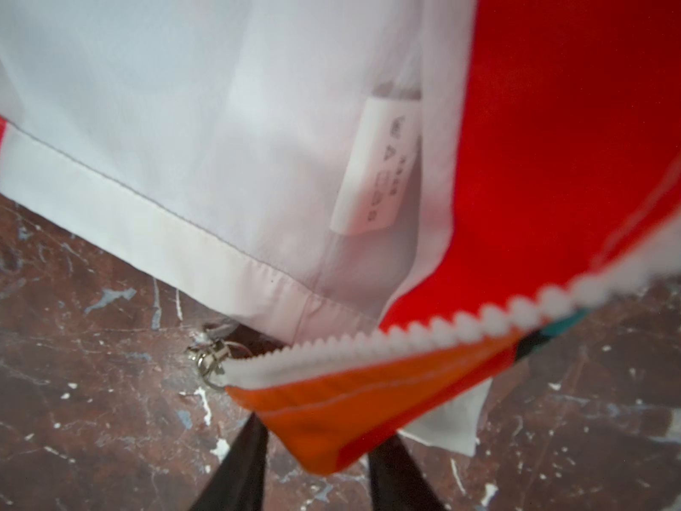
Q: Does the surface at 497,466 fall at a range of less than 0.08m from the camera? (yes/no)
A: no
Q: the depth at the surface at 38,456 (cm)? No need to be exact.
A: approximately 11cm
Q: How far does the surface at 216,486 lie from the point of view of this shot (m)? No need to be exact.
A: approximately 0.06m
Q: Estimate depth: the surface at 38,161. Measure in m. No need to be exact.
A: approximately 0.09m
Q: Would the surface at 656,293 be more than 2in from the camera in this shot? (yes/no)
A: yes
